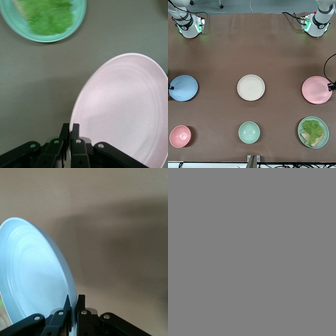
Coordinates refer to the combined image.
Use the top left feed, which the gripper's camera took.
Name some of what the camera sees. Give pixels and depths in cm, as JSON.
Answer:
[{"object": "pink plate", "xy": [126, 108], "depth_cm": 21.5}]

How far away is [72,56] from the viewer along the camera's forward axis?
36.4 cm

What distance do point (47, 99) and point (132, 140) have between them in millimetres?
228

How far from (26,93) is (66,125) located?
0.235 metres

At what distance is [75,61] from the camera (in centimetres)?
36.6

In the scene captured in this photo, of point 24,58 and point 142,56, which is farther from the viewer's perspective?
point 24,58

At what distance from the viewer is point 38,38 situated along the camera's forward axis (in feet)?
1.084

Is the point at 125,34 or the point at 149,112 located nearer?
the point at 149,112

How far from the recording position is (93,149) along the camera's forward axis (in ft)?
0.366

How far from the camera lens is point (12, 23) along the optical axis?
31.2 cm

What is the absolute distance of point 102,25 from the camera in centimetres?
37.4

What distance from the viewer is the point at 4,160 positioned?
0.091m

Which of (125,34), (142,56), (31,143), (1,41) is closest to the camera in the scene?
(31,143)

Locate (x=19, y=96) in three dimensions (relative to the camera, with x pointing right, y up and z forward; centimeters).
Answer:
(-16.7, -3.1, 34.2)

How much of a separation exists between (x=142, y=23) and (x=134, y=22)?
0.088 ft

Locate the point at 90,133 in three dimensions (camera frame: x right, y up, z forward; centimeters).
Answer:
(0.9, -7.0, 18.9)

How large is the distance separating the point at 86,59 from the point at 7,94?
8.83 inches

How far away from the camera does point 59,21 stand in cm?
33.1
